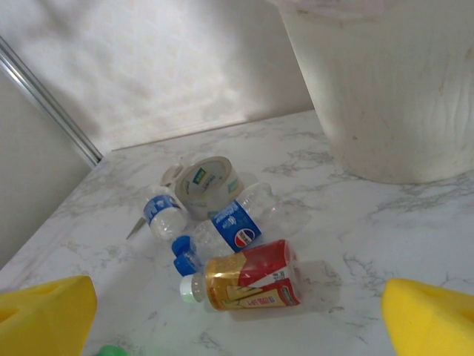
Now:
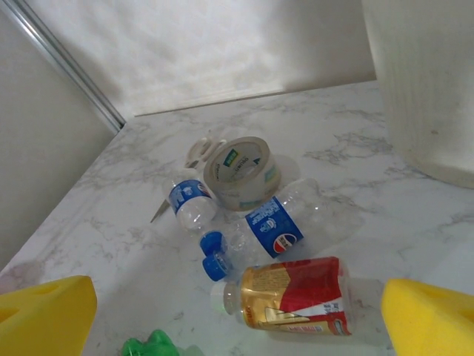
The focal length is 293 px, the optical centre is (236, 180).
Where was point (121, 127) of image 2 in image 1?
[98, 161]
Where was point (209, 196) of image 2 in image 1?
[179, 207]
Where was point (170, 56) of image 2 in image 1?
[145, 94]
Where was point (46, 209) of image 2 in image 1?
[20, 241]
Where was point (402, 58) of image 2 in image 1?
[321, 82]
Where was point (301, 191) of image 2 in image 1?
[256, 193]
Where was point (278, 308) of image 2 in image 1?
[237, 284]
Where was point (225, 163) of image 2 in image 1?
[194, 181]
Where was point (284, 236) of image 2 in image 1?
[243, 231]
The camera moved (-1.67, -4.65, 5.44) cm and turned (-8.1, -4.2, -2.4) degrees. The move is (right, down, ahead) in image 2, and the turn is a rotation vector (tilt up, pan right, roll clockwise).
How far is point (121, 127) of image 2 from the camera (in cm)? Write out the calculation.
Same point in image 1: (98, 161)
Lens distortion: small
With the camera's turn undone = (98, 161) rotated by (8.1, 4.2, 2.4) degrees = (123, 115)
Parallax in y = 115 − 127 = -12 px
Pixels from centre = 115 − 180 = -65 px
Depth = (focal length × move down − pixels from centre × move ahead) / parallax = (293 × (-4.65) − (-65) × 5.44) / (-12) = (-1362.45 − (-353.6)) / (-12) = -1008.85 / (-12) = 84.1 cm
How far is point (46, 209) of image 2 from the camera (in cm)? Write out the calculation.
Same point in image 1: (20, 241)
Lens distortion: small
With the camera's turn undone = (20, 241) rotated by (8.1, 4.2, 2.4) degrees = (53, 189)
Parallax in y = 189 − 209 = -20 px
Pixels from centre = 189 − 180 = 9 px
Depth = (focal length × move down − pixels from centre × move ahead) / parallax = (293 × (-4.65) − 9 × 5.44) / (-20) = (-1362.45 − 48.96) / (-20) = -1411.41 / (-20) = 70.6 cm
